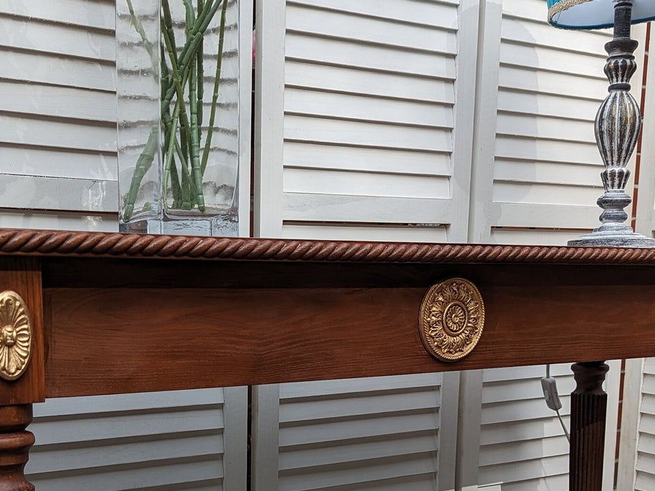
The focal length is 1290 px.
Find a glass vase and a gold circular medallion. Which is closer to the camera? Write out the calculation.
Glass vase: pixel (179, 100), depth ≈ 141.9 cm
Gold circular medallion: pixel (9, 335), depth ≈ 117.4 cm
Comparison: 117.4 < 141.9
Closer to the camera: gold circular medallion
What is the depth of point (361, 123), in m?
1.933
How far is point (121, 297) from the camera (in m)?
1.246
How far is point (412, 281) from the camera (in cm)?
146.0
